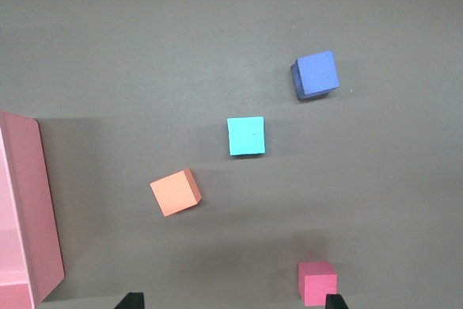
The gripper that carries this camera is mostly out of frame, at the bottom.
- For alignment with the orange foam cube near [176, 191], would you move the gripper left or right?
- Left.
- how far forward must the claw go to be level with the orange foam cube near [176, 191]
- Approximately 13.5 in.
